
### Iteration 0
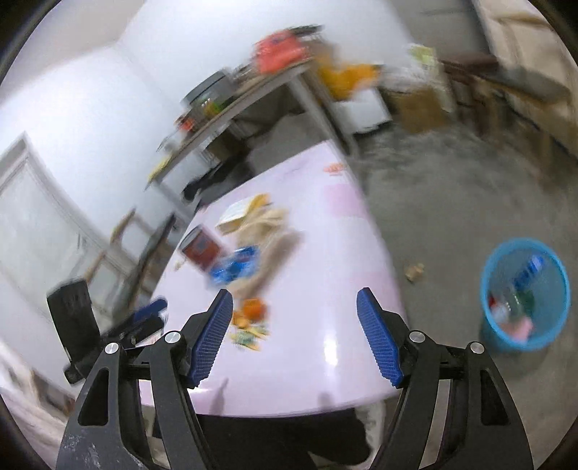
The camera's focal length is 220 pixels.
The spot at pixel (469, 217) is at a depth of 0.643 meters.
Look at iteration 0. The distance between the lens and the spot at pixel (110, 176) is 1.413 meters.

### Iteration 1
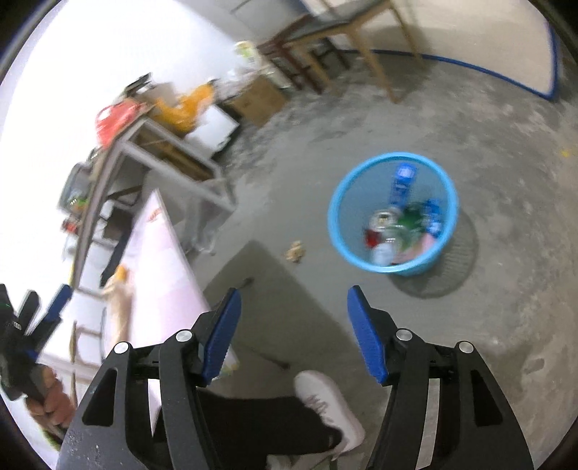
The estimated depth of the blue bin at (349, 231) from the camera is 0.455 meters.
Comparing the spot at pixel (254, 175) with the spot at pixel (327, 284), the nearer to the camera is the spot at pixel (327, 284).

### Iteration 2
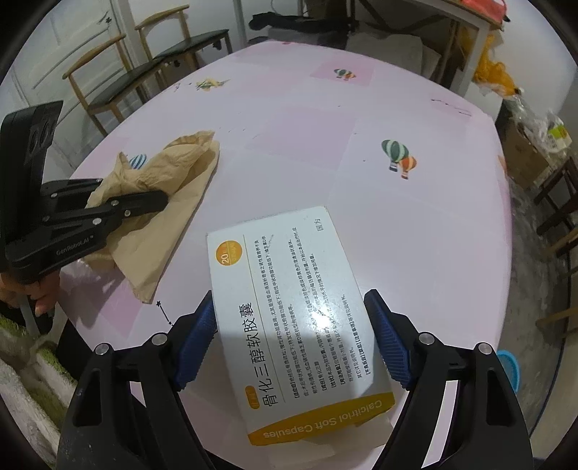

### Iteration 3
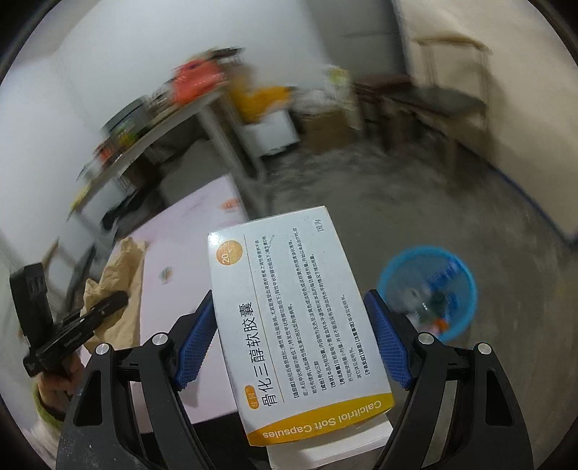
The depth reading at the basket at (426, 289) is 0.538 meters.
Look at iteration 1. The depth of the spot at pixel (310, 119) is 1.024 meters.
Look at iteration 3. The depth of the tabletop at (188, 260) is 0.406 meters.
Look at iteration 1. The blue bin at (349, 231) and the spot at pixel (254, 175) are 0.805 meters apart.
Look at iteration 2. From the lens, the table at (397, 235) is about 0.157 meters away.
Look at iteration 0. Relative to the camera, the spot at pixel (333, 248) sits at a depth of 0.285 meters.
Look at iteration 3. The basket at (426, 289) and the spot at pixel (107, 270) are 0.691 meters apart.
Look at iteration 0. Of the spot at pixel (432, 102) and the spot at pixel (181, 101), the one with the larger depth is the spot at pixel (181, 101).
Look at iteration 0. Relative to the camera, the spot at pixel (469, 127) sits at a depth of 0.914 meters.
